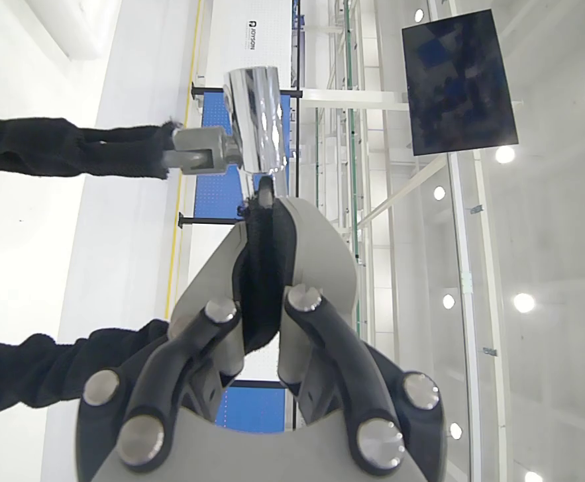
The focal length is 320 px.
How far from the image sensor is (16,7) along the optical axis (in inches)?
11.41

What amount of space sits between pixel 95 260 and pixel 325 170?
14.162 ft

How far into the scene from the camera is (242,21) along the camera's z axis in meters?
3.089

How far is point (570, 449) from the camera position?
3270mm

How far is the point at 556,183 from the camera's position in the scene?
3552 millimetres

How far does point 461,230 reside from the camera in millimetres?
3557

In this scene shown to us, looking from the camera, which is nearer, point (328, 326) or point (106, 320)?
point (328, 326)

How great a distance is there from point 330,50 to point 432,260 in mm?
3241

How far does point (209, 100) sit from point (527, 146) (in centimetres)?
362.1

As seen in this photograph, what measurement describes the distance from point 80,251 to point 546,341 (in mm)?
4398

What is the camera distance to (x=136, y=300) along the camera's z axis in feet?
6.635

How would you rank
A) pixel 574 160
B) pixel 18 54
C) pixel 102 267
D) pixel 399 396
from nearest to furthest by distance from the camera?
pixel 399 396
pixel 18 54
pixel 102 267
pixel 574 160

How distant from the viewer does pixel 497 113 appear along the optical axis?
2.698 metres

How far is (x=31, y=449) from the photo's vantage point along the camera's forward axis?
0.366 metres

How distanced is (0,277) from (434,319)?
15.110 ft

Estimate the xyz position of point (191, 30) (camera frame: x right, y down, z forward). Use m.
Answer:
(-0.977, -2.036, 2.942)

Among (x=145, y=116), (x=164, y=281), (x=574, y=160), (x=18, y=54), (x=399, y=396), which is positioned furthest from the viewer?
(x=574, y=160)

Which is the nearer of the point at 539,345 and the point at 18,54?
the point at 18,54

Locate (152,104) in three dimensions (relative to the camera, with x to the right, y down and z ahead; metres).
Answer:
(-0.978, -0.951, 2.151)

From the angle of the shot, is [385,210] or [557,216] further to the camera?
[385,210]

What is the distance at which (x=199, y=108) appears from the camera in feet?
10.111

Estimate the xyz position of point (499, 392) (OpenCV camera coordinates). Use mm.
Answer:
(2223, 1637, 3485)

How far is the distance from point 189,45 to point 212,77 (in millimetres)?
354
